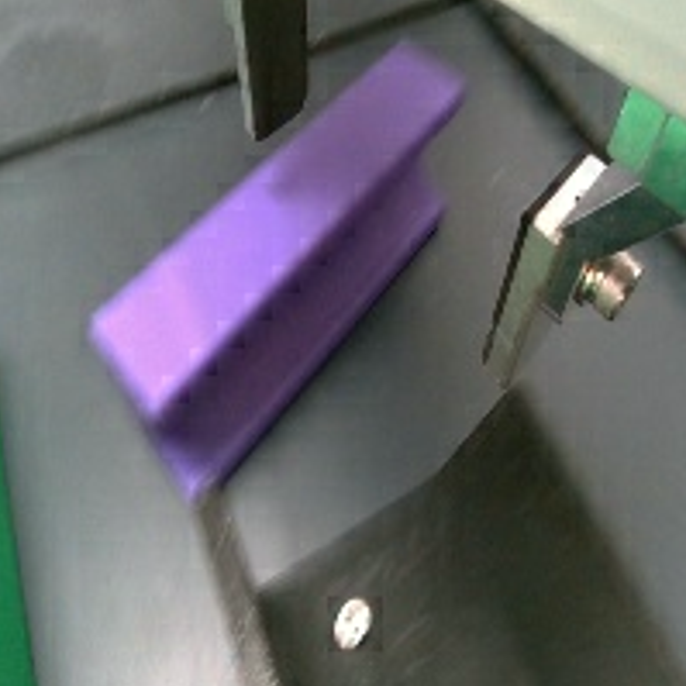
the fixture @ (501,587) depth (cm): 18
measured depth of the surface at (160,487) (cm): 20
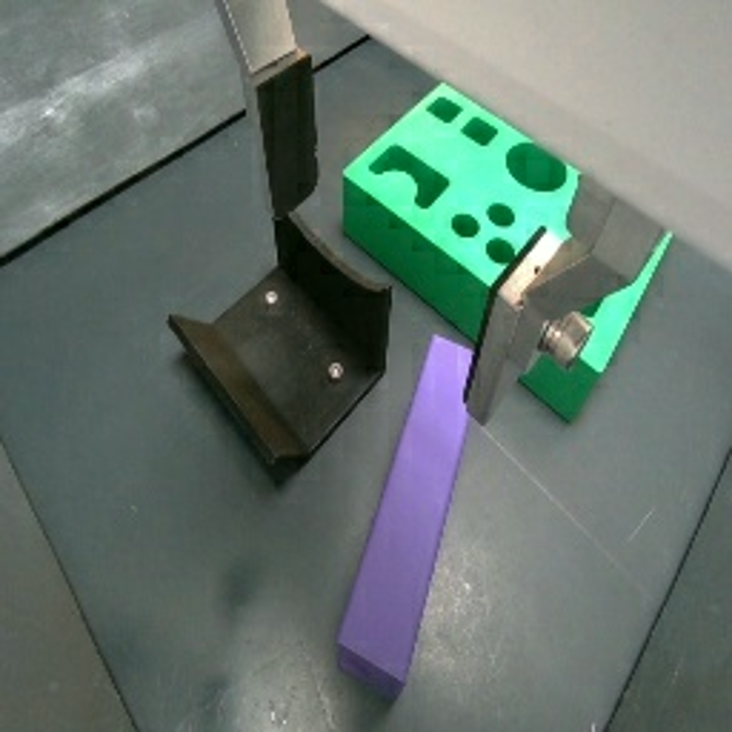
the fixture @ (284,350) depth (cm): 34
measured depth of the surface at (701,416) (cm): 33
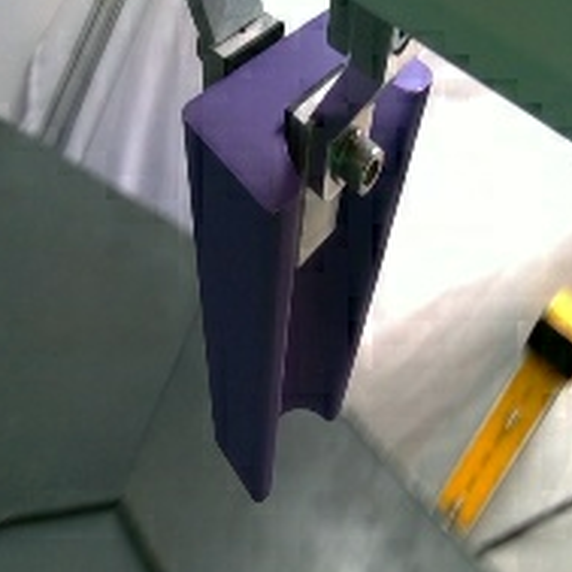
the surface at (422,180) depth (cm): 57
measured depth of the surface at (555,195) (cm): 51
